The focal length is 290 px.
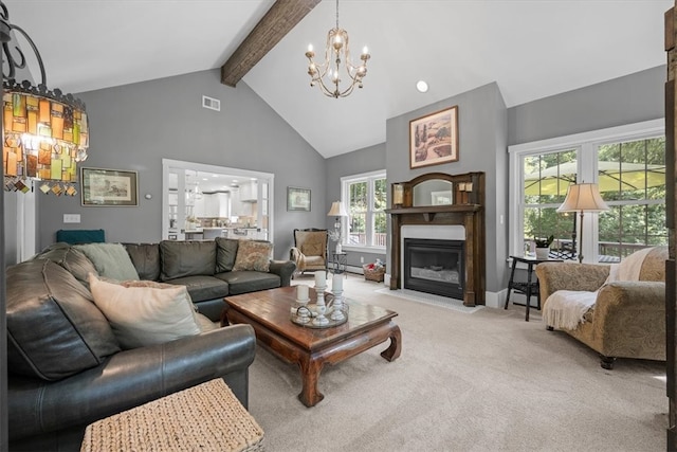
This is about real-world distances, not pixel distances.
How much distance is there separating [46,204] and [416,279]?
17.1 feet

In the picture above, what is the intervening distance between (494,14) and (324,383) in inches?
154

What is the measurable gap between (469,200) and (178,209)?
180 inches

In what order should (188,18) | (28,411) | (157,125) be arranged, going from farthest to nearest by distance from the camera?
(157,125) → (188,18) → (28,411)

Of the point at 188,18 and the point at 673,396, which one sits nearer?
the point at 673,396

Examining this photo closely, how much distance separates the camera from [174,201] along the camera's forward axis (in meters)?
4.91

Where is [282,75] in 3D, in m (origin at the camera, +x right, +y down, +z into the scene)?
(-0.97, -2.62, 5.12)

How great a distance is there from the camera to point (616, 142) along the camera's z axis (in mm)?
3311

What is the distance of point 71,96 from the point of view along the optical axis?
1218 mm

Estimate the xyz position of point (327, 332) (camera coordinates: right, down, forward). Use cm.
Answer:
(-7, 69, 189)

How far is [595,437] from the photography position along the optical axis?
1.51m

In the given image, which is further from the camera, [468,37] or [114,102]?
[114,102]

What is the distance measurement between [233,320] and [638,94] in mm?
4723

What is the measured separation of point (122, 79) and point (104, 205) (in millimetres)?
1786

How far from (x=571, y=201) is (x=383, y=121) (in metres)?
3.19

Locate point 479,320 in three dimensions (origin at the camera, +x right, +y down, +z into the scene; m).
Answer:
(1.59, 1.06, 3.30)

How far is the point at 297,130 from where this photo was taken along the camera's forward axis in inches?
253

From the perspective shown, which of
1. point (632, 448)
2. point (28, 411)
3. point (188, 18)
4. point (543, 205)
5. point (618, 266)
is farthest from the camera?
point (543, 205)

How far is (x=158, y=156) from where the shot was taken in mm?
4637

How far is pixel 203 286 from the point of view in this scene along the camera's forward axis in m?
3.09

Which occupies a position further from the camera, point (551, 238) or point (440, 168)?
point (440, 168)

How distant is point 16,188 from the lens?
1.26 meters

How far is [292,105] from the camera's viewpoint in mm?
5746
